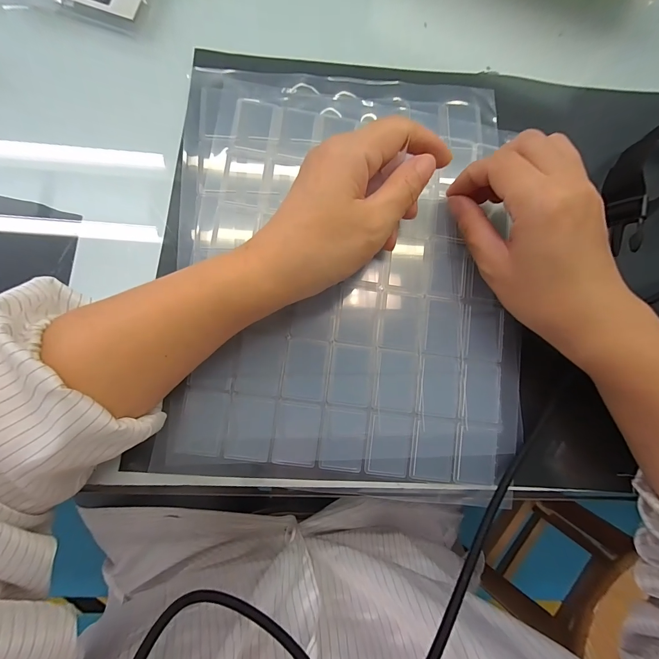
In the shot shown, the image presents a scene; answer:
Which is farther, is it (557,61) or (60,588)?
(60,588)

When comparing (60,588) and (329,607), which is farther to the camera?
(60,588)

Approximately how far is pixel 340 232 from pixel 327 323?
7.3 centimetres

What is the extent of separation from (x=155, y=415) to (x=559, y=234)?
0.24 metres

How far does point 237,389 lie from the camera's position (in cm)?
21.1

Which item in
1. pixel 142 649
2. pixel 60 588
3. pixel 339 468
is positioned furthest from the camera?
pixel 60 588

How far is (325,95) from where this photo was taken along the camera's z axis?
24.4 cm

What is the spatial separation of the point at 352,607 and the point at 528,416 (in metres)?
0.18

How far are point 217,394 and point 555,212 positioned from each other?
22.2 cm

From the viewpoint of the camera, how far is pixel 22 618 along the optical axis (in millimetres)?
140

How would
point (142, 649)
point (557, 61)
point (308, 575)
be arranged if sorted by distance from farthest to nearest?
1. point (557, 61)
2. point (308, 575)
3. point (142, 649)

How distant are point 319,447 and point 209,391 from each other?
0.08m

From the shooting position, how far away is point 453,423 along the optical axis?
21.9 cm

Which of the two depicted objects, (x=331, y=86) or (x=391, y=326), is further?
(x=331, y=86)

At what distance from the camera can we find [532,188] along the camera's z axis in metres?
0.17

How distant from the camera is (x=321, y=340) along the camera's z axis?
218 mm

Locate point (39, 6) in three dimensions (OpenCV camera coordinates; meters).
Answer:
(-0.211, -0.235, 0.233)

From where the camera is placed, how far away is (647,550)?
0.744ft

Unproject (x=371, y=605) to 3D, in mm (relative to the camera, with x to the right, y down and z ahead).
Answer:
(30, 194, 225)

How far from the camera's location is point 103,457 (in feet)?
0.53

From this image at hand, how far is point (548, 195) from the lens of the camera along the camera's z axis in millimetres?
168

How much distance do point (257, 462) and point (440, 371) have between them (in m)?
0.14

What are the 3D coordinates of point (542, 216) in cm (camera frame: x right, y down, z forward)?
(11.3, -6.0, 16.9)
